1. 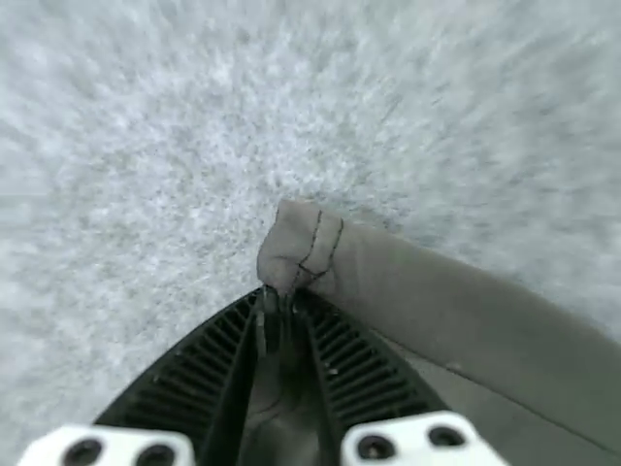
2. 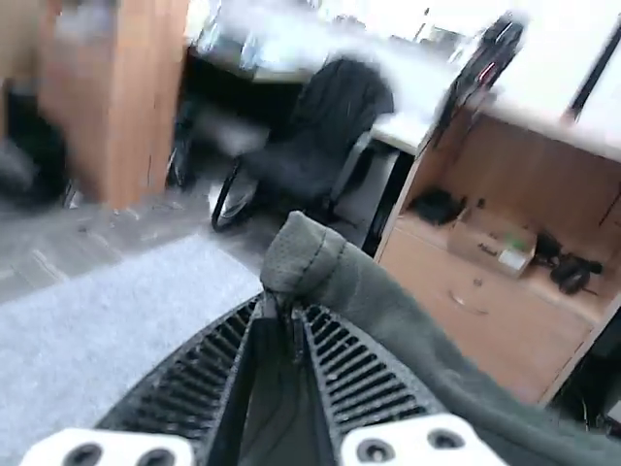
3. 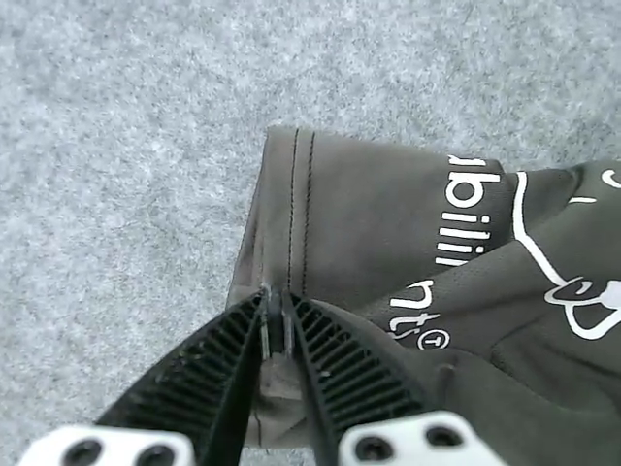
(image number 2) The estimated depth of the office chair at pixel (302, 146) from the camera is 169.0 centimeters.
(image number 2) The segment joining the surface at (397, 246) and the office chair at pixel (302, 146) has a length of 72.5 centimeters.
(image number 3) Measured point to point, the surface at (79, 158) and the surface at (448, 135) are 16.4 centimeters apart.
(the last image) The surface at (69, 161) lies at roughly 20.1 centimeters from the camera.
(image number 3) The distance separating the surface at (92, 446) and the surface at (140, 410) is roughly 1.2 centimeters.
